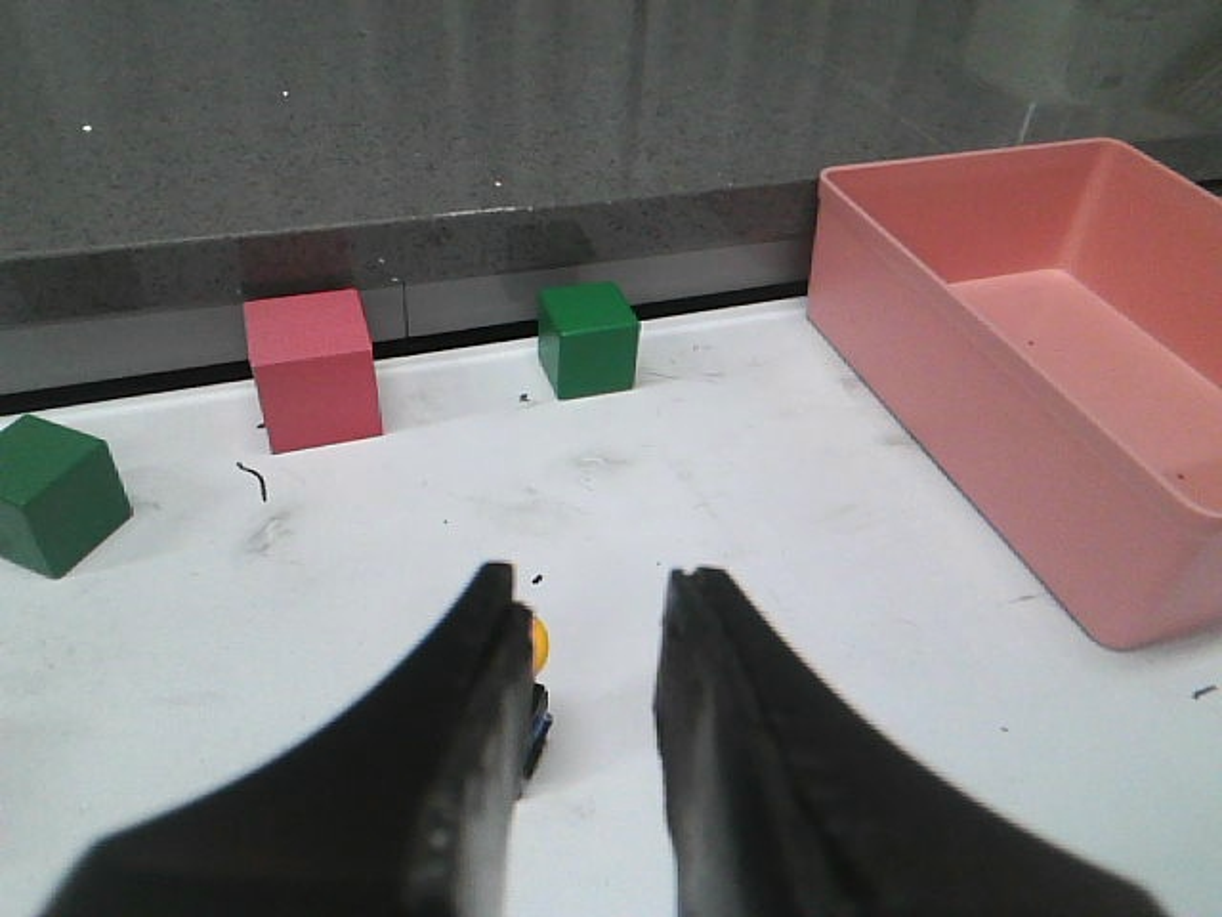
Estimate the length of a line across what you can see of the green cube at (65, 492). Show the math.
Actual span ~ 6.5 cm
Opposite edges: (65, 428), (65, 572)
Apparent span = 572 - 428 = 144 px
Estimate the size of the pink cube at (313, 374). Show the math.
Actual span ~ 8.2 cm
Opposite edges: (300, 294), (325, 443)
Apparent span = sqrt((325 - 300)**2 + (443 - 294)**2) = 151 px
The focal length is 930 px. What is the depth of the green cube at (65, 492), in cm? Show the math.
Depth = focal length * actual span / apparent span = 930 * 6.5 / 144 = 42.0 cm
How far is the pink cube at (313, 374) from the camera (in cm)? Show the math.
Depth = focal length * actual span / apparent span = 930 * 8.2 / 151 = 50.5 cm
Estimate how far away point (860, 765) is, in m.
0.075
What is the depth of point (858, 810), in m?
0.068
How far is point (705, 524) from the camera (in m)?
0.483
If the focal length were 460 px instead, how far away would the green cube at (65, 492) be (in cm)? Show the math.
Depth = focal length * actual span / apparent span = 460 * 6.5 / 144 = 20.8 cm
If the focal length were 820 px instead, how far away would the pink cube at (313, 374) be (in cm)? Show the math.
Depth = focal length * actual span / apparent span = 820 * 8.2 / 151 = 44.5 cm
